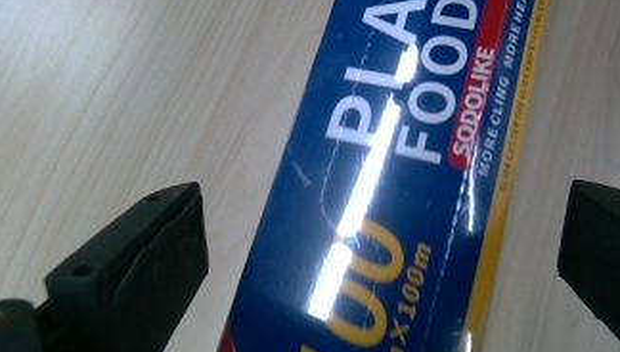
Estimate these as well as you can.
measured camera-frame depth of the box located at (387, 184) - 0.084 m
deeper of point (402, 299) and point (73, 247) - point (73, 247)
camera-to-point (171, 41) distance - 0.267 m
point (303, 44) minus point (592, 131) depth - 0.041 m
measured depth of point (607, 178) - 0.204 m
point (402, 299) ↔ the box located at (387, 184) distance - 0.023 m
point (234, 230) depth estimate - 0.233 m
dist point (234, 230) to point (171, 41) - 0.128 m
